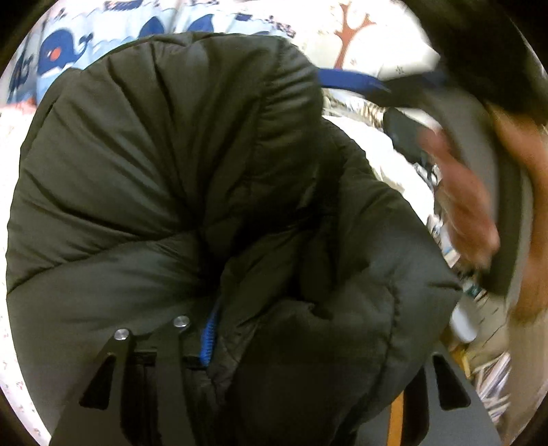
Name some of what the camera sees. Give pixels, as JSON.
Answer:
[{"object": "large black puffer jacket", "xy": [192, 178]}]

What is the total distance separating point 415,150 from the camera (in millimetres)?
1036

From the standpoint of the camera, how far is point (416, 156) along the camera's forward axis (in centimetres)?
104.3

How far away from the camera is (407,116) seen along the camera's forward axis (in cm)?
100.5

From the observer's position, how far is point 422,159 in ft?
3.367

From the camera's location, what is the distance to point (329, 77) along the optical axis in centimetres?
11.3

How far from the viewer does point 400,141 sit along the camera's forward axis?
1.055 metres

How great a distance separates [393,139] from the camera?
1065mm

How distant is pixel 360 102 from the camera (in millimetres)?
1121
